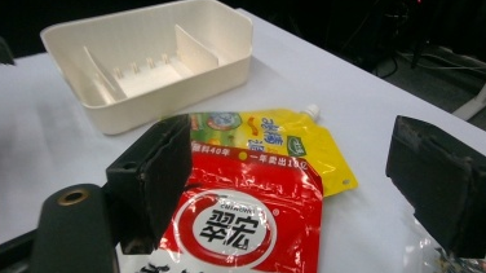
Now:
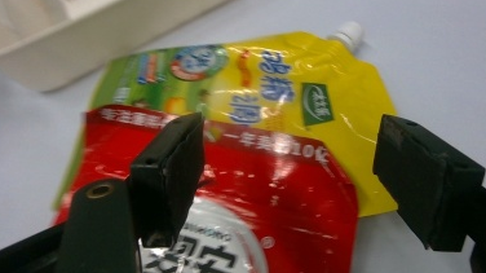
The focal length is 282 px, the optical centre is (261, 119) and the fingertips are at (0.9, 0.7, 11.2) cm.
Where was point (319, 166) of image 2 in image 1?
[303, 171]
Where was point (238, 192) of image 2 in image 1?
[258, 186]
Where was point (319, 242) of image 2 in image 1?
[304, 211]
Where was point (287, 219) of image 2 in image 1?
[286, 199]
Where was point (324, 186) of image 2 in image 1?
[305, 181]
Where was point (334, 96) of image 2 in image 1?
[305, 143]
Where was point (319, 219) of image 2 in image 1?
[303, 198]
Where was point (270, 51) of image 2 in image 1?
[267, 118]
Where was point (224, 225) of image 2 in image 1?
[250, 205]
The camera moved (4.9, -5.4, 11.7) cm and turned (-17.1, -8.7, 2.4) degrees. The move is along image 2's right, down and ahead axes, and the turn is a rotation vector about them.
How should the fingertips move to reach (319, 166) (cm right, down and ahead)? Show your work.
Same point in image 1: (303, 171)
Lens distortion: small
Corrected for the turn = (303, 171) rotated by (17.1, 8.7, -2.4) degrees = (348, 84)
Parallax in y = 84 - 166 = -82 px
Pixels from centre = 84 - 119 = -35 px
Depth = (focal length · move down - pixels from centre · move ahead) / parallax = (282 · (-5.4) - (-35) · 11.7) / (-82) = (-1522.8 - (-409.5)) / (-82) = -1113.3 / (-82) = 13.6 cm
Right of the camera = (x - centre x) · depth / focal length = (319 - 261) · 13.6 / 282 = 2.8 cm
Down from the camera = (y - centre y) · depth / focal length = (166 - 119) · 13.6 / 282 = 2.3 cm
From the fingertips = (right, down, depth) - fingertips = (2.8, 2.3, 13.6) - (0.9, 0.7, 11.2) = (1.9, 1.6, 2.4) cm
Is that point where the fingertips would close? no
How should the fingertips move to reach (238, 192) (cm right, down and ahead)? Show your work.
Same point in image 1: (258, 186)
Lens distortion: small
Corrected for the turn = (258, 186) rotated by (17.1, 8.7, -2.4) degrees = (302, 100)
Parallax in y = 100 - 192 = -92 px
Pixels from centre = 100 - 119 = -19 px
Depth = (focal length · move down - pixels from centre · move ahead) / parallax = (282 · (-5.4) - (-19) · 11.7) / (-92) = (-1522.8 - (-222.3)) / (-92) = -1300.5 / (-92) = 14.1 cm
Right of the camera = (x - centre x) · depth / focal length = (238 - 261) · 14.1 / 282 = -1.2 cm
Down from the camera = (y - centre y) · depth / focal length = (192 - 119) · 14.1 / 282 = 3.6 cm
From the fingertips = (right, down, depth) - fingertips = (-1.2, 3.6, 14.1) - (0.9, 0.7, 11.2) = (-2.1, 2.9, 2.9) cm
Is that point where the fingertips would close? no
